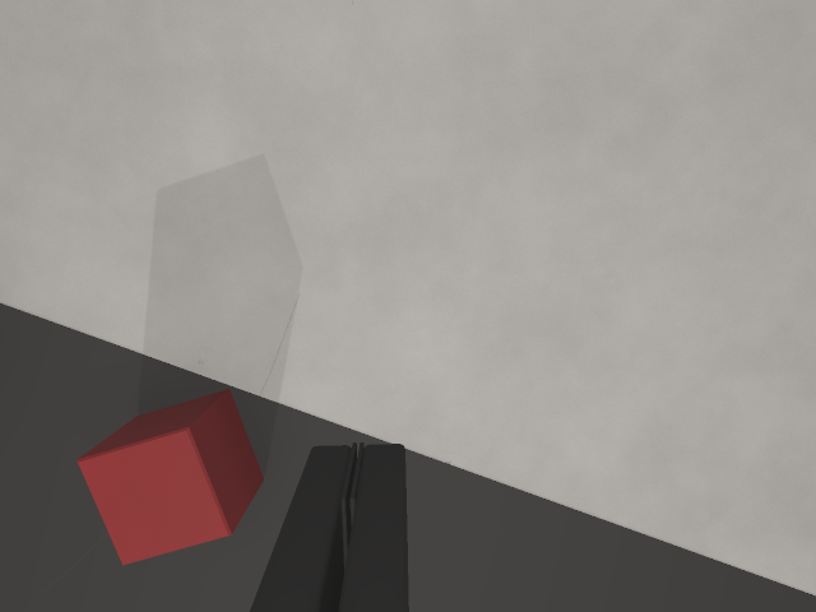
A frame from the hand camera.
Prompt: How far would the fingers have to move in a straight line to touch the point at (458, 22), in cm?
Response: 21.5cm.

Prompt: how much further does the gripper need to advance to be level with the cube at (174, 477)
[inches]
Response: 4.4in.

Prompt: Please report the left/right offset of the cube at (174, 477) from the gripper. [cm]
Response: Left by 8.8cm.

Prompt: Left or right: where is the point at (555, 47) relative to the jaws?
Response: Right.

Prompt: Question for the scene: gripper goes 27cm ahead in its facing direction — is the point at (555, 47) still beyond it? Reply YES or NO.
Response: NO.

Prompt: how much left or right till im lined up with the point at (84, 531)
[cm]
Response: Left by 16.2cm.

